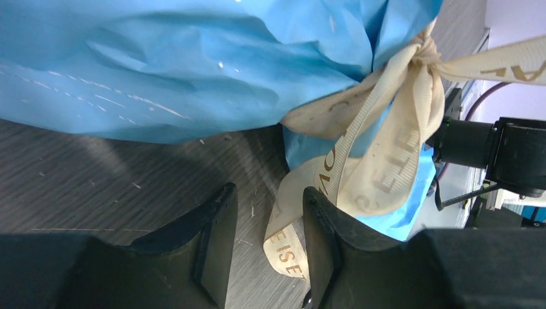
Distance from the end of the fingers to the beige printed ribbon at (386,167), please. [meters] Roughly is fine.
About 0.06 meters
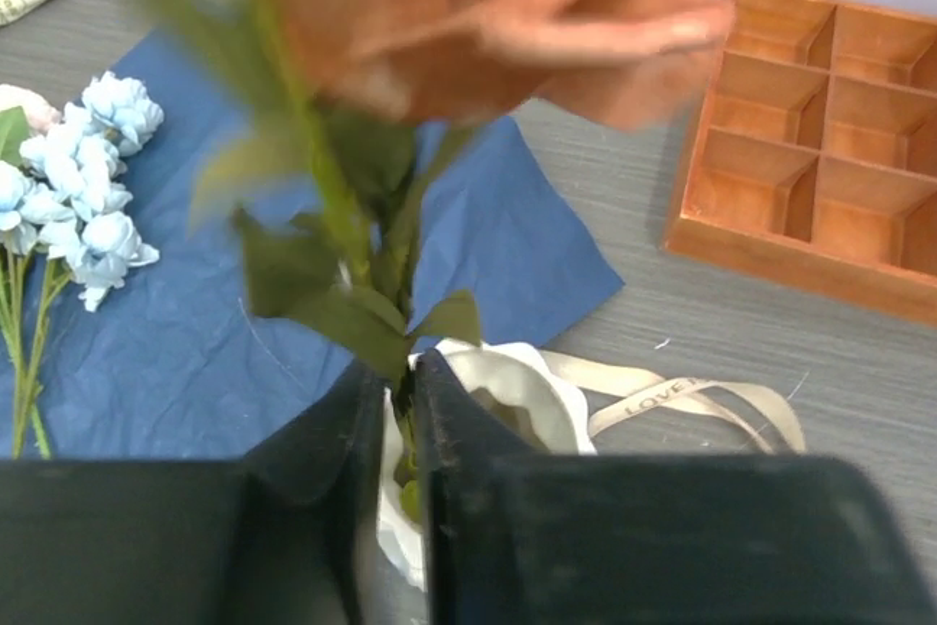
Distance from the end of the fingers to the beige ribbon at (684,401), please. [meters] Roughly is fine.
About 0.33 meters
